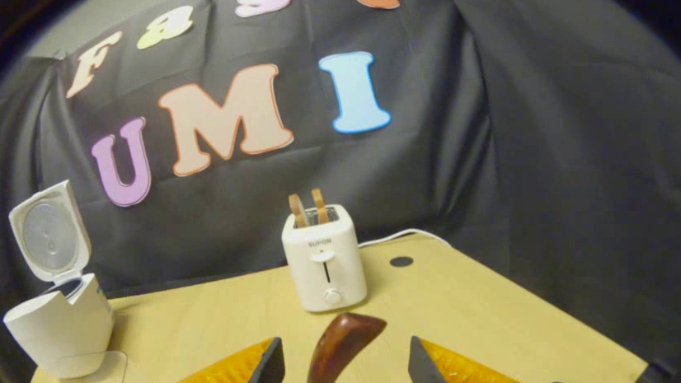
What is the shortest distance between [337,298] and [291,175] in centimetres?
43.5

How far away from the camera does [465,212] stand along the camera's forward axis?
2.499 feet

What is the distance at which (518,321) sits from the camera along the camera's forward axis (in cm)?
28.8

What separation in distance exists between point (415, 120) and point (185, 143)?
2.201 feet

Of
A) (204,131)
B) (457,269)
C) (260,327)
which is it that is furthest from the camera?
(204,131)

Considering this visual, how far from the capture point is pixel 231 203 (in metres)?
0.723

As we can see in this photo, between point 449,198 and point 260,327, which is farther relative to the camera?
point 449,198

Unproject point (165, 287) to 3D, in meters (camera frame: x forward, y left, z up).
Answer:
(0.712, 0.610, -0.337)

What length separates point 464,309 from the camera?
35.4 cm

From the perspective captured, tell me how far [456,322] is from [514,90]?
0.789 m

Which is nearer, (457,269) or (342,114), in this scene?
(457,269)

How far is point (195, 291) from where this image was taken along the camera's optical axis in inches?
22.99

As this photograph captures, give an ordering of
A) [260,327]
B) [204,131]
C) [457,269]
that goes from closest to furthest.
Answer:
[260,327], [457,269], [204,131]

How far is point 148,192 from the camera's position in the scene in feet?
2.214

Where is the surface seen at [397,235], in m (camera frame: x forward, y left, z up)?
(0.686, -0.153, -0.129)

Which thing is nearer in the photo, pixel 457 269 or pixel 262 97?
pixel 457 269

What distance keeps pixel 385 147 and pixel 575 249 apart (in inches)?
25.53

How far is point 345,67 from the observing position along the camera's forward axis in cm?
73.1

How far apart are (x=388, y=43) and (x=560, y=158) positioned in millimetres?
656

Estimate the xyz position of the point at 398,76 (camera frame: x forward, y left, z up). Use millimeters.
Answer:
(745, -171, 415)

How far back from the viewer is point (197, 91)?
67.2cm

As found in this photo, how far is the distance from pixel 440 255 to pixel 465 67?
714 mm

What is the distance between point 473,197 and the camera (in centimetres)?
75.9
